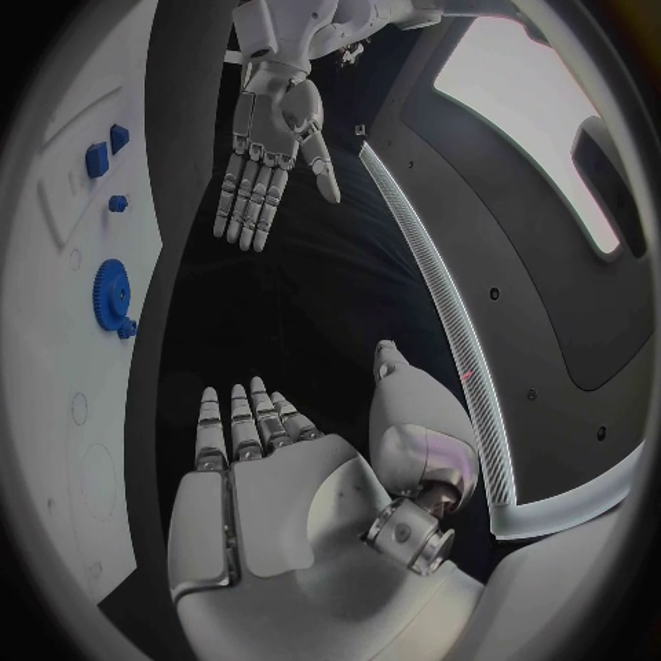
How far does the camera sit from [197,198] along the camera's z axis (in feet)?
1.360

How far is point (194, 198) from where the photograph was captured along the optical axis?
0.391 meters
